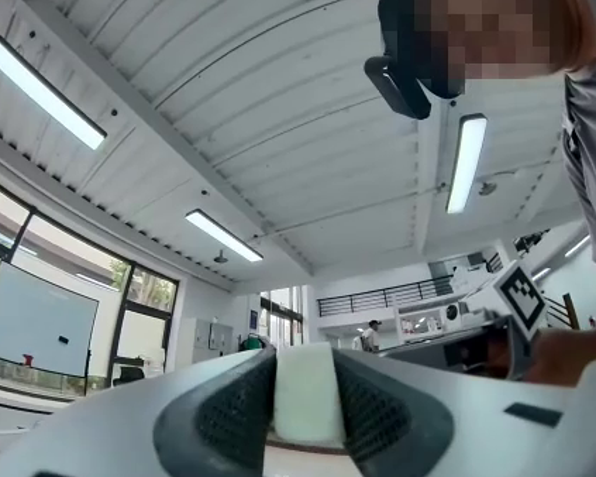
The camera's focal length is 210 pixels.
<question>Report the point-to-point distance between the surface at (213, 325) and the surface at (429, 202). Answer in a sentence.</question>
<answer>distance from the surface at (213, 325) to the surface at (429, 202) is roughly 11.8 feet</answer>
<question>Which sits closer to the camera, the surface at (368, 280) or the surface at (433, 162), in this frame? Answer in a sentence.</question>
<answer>Of the surface at (368, 280) and the surface at (433, 162), the lower depth value goes to the surface at (433, 162).</answer>
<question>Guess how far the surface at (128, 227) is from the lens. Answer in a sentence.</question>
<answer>From the viewpoint of this photo, the surface at (128, 227) is 8.7 feet away.</answer>
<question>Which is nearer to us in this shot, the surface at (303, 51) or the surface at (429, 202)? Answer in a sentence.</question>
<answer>Looking at the surface at (303, 51) and the surface at (429, 202), the camera sits closer to the surface at (303, 51).</answer>
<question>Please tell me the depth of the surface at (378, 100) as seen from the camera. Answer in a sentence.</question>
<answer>The camera sees the surface at (378, 100) at a depth of 4.8 feet.</answer>
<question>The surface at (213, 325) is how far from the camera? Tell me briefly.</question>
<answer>The scene depth at the surface at (213, 325) is 10.7 feet.</answer>
